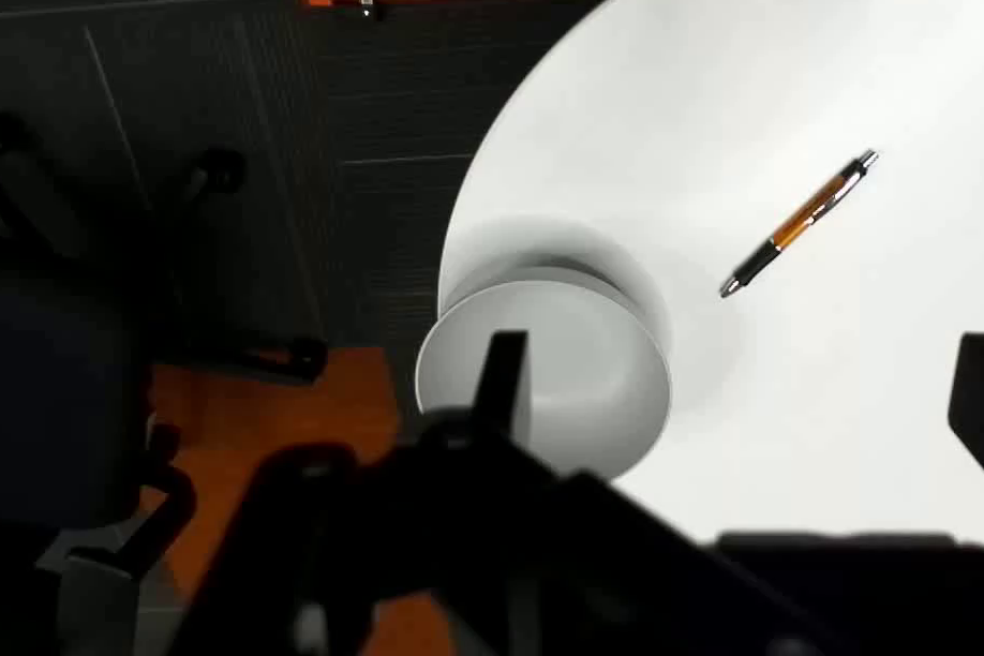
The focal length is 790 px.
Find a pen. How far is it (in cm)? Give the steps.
Position in the image: (839, 185)
Endpoints: (720, 294), (877, 152)
Size in pixels = √((877 - 720)² + (294 - 152)²) = 212 px
Real size ≈ 14.0 cm
Distance = focal length · real size / size in pixels = 790 · 14.0 / 212 = 52.2 cm
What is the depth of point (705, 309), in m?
0.57
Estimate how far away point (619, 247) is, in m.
0.55
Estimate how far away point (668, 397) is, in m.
0.52
